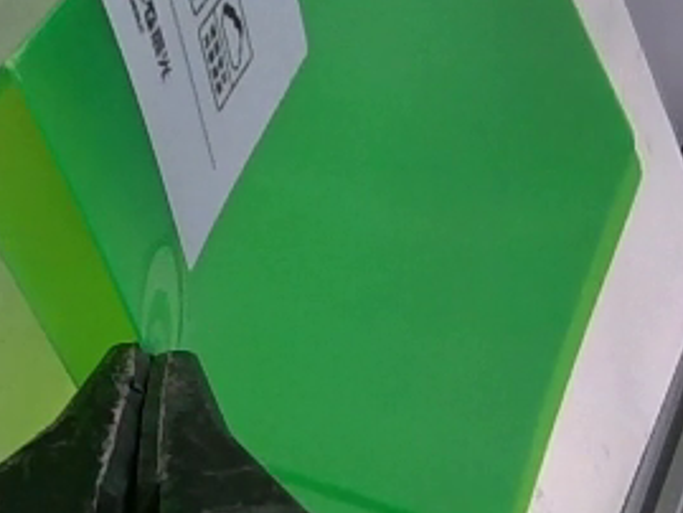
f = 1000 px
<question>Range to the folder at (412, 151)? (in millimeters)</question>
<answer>310 mm.</answer>
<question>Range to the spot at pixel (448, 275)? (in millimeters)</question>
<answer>314 mm.</answer>
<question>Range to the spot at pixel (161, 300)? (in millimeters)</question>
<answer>150 mm.</answer>
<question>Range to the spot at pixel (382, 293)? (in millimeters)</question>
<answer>285 mm.</answer>
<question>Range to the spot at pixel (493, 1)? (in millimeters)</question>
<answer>370 mm.</answer>
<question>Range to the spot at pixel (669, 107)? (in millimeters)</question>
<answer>570 mm.</answer>
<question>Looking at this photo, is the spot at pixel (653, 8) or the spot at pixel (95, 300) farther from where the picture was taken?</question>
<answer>The spot at pixel (653, 8).</answer>
